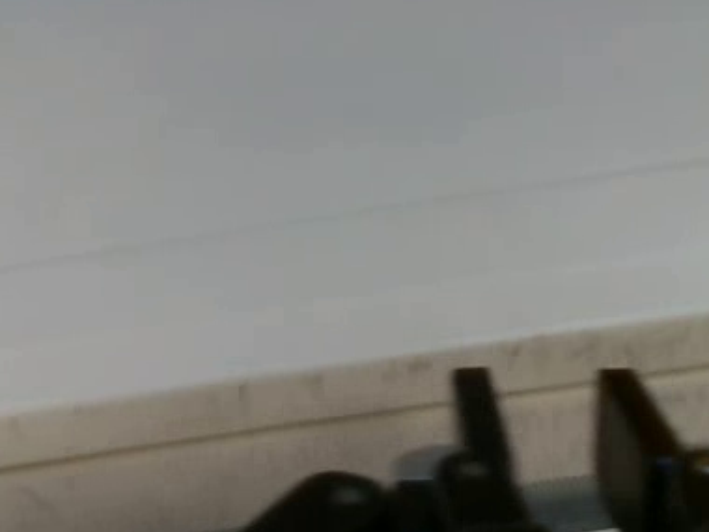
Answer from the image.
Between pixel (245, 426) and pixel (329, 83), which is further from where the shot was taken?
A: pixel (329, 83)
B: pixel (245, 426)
A
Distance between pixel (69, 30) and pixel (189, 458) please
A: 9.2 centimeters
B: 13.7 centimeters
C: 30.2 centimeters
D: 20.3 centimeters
D
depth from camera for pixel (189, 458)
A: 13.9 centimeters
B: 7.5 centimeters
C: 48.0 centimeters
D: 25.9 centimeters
D
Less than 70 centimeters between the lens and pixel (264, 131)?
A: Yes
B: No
A
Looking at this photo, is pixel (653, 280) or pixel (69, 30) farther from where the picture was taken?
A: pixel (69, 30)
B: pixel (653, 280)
A
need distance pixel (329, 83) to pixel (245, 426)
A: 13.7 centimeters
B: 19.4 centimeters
A
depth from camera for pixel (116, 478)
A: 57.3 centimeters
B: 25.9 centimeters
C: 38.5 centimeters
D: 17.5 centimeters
B
